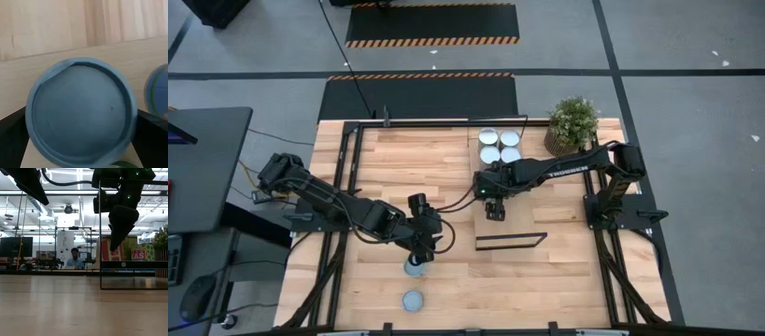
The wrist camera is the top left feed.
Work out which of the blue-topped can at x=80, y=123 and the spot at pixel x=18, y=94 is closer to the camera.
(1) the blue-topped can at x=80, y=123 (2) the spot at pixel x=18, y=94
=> 1
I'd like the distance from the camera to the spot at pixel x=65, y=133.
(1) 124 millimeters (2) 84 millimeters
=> 2
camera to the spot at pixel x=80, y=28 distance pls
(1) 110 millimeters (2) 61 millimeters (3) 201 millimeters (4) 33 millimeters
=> 3
